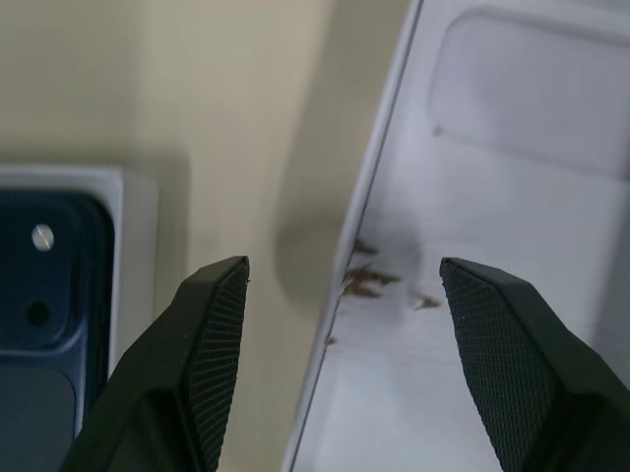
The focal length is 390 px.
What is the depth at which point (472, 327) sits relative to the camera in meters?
0.087

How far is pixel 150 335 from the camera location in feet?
0.216

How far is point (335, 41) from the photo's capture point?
121 mm

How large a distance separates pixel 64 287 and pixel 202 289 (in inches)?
1.93

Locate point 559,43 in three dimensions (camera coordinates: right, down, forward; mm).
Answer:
(68, -52, 105)

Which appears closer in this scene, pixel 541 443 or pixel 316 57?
pixel 541 443

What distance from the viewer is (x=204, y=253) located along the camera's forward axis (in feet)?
0.403

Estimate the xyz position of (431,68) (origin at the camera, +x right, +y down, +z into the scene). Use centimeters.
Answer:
(3.3, -4.6, 10.5)

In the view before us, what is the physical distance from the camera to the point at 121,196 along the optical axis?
0.340ft

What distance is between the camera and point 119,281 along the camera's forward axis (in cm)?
10.6

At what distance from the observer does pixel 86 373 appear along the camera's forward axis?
10.2cm

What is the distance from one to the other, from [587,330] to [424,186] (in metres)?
0.059

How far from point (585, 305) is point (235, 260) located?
94 millimetres

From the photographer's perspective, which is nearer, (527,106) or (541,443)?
(541,443)

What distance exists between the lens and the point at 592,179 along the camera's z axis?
0.105m

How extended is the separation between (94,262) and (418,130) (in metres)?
0.093

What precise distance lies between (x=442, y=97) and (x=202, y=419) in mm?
96

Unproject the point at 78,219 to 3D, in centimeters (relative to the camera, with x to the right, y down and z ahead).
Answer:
(-6.0, -0.4, 10.0)

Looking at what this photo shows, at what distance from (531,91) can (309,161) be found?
0.212ft

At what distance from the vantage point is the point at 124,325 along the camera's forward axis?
109mm
